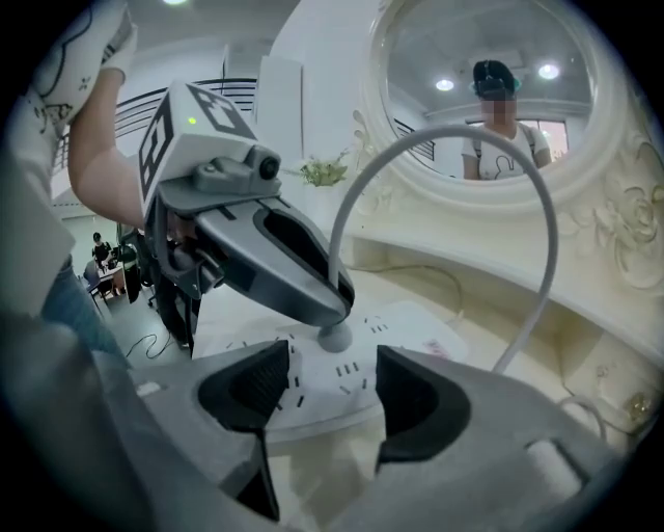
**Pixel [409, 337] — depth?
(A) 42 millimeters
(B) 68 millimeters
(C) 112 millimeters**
C

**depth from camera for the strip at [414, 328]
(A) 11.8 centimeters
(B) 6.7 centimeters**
A

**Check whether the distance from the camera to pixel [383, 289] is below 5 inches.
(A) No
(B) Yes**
A

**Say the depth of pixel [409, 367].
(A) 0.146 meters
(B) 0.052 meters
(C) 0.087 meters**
B

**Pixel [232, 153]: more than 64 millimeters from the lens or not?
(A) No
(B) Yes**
B

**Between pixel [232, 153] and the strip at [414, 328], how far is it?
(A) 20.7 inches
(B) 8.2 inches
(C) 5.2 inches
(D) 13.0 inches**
B

